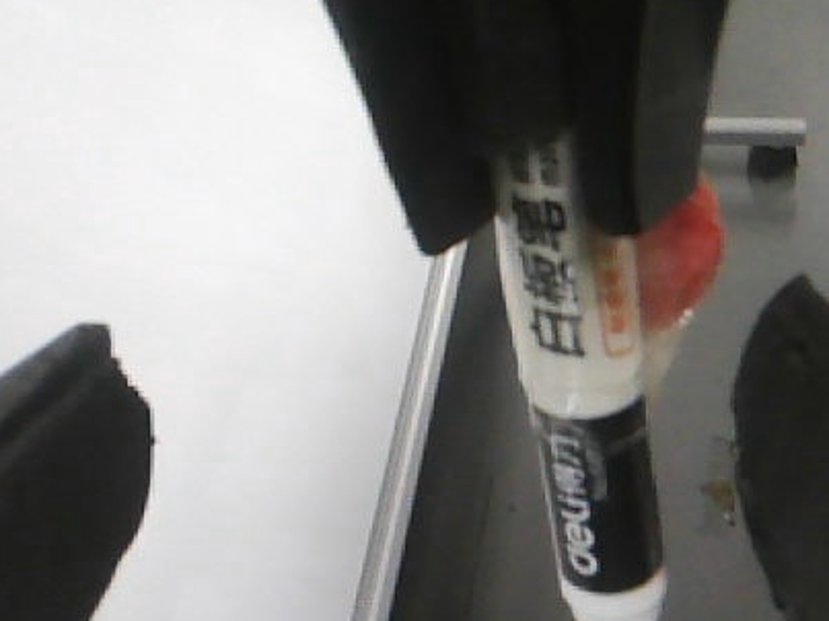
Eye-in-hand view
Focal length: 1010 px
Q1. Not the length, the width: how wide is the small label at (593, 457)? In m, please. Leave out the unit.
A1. 0.013

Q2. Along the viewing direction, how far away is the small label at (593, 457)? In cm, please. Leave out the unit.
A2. 11.7

